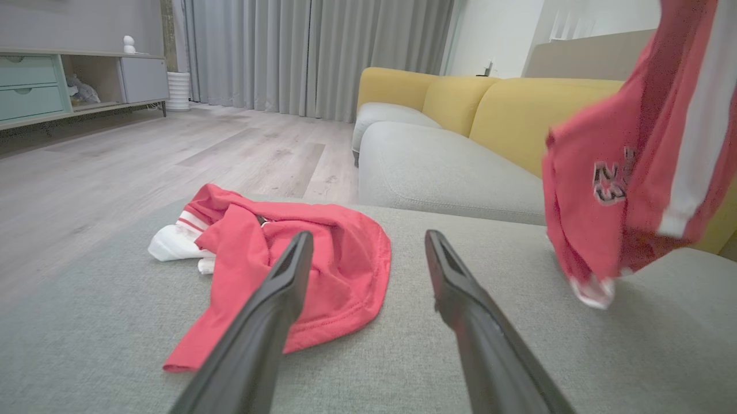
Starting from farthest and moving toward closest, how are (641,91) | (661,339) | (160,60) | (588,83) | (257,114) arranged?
(257,114), (160,60), (588,83), (661,339), (641,91)

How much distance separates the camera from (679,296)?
1.038 feet

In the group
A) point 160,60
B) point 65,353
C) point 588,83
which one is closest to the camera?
point 65,353

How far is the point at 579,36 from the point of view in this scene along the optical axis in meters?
1.508

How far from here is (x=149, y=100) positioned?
2174mm

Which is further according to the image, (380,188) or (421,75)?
(421,75)

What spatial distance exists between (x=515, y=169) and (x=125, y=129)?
2.485 meters

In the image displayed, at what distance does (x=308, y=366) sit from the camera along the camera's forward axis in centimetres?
19.3

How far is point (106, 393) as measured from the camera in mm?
163

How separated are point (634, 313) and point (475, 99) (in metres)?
1.554

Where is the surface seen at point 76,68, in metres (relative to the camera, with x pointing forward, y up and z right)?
(1.823, 1.054, -2.037)

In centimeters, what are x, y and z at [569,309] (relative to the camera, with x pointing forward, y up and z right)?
(27.1, -8.9, 19.8)

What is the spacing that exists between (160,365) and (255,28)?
12.510 feet

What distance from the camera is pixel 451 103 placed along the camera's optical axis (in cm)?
189.5

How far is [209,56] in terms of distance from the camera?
10.322 feet

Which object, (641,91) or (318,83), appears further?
(318,83)

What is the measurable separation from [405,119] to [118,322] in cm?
177.3

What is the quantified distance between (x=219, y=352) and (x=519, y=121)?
1.342 m

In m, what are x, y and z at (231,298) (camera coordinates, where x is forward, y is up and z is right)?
(0.219, -0.062, -0.108)

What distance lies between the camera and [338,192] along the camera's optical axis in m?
1.450

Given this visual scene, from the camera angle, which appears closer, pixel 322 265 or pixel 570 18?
pixel 322 265

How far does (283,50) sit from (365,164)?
286.8cm

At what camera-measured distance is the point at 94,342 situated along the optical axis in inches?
7.51
